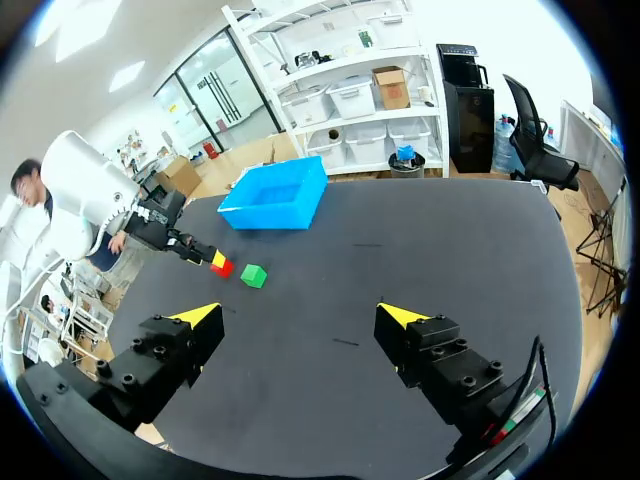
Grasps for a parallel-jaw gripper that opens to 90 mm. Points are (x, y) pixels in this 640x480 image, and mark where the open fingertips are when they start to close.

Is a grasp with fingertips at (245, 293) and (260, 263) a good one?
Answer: Yes

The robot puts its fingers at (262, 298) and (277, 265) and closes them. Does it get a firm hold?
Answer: No

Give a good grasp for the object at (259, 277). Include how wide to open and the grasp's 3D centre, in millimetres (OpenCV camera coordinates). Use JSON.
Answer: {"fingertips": [[244, 296], [268, 262]], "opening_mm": 77, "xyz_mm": [-93, 82, 371]}

